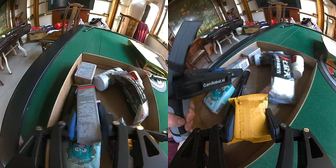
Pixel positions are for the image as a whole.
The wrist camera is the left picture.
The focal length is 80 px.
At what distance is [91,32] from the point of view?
42.3 centimetres

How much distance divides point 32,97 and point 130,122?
0.21 meters

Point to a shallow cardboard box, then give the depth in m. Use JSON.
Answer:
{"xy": [69, 77], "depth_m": 0.146}

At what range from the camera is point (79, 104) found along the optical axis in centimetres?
10.7

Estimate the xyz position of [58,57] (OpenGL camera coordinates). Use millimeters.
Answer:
(-84, 86, -235)

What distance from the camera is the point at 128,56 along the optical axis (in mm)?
291

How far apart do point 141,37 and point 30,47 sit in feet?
8.16

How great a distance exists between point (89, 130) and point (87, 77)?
0.303 ft

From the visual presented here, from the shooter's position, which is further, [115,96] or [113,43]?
[113,43]

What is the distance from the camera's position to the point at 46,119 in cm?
12.6

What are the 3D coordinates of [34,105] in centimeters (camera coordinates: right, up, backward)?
(-10.5, -4.5, -13.8)

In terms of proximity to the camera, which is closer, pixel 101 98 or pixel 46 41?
pixel 101 98

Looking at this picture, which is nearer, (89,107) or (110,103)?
(89,107)

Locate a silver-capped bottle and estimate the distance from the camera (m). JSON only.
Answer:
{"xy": [103, 81], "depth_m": 0.144}

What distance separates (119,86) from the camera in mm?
160

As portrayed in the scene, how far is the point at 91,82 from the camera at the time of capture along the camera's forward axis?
0.15 metres

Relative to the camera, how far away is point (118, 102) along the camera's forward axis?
15.4 cm

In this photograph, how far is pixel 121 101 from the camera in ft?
0.51

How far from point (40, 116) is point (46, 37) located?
121.4cm

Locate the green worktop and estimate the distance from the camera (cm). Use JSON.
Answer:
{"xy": [102, 41], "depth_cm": 34.5}
